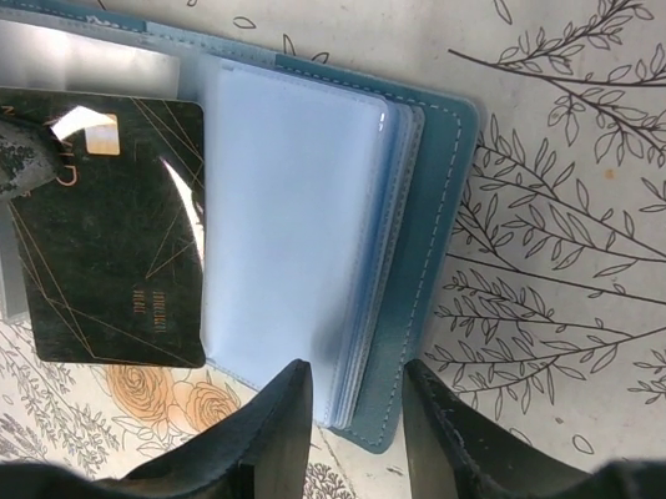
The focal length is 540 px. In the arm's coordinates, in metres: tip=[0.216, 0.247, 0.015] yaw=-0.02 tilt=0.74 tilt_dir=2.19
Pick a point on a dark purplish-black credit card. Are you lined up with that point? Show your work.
Dark purplish-black credit card: pixel (112, 230)
Going straight down, the gripper lands at: (358, 370)
Offset right in the picture ≈ -0.072 m
Offset up in the picture ≈ 0.037 m
Picture right, in the arm's axes = (cos(yaw), sin(yaw)) = (cos(-0.02), sin(-0.02)) = (1.000, -0.020)
Picture up, in the arm's axes = (-sin(yaw), cos(yaw)) = (0.020, 1.000)
Move = offset right × picture right + offset up × picture up = -0.072 × (1.000, -0.020) + 0.037 × (0.020, 1.000) = (-0.071, 0.038) m
Goal = tip + move = (0.216, 0.247) + (-0.071, 0.038) = (0.145, 0.285) m
Length of the move = √((-0.071)² + 0.038²) = 0.081 m
Lined up (within 0.02 m)? 0.081 ≥ 0.02, so no
